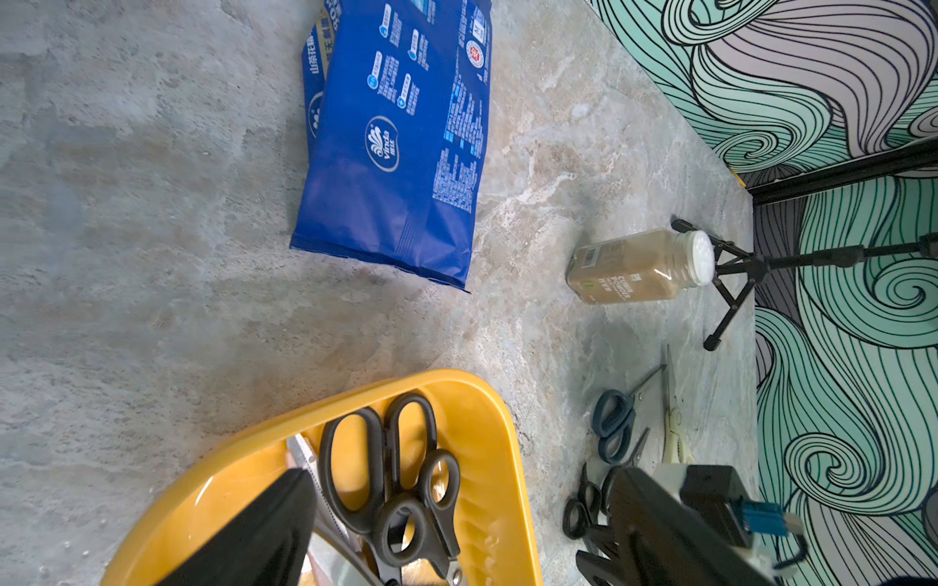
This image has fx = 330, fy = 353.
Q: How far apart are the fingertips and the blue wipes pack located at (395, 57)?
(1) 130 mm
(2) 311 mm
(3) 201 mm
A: 3
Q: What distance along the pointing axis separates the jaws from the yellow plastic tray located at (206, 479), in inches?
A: 0.3 in
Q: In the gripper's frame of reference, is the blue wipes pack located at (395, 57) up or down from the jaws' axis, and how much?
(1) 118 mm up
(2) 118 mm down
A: 1
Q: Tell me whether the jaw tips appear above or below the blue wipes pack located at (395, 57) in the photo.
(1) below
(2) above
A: 1
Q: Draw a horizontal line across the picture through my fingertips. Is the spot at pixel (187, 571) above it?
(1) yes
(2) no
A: 2
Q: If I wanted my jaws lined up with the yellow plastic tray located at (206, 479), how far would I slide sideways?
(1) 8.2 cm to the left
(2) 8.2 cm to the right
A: 1
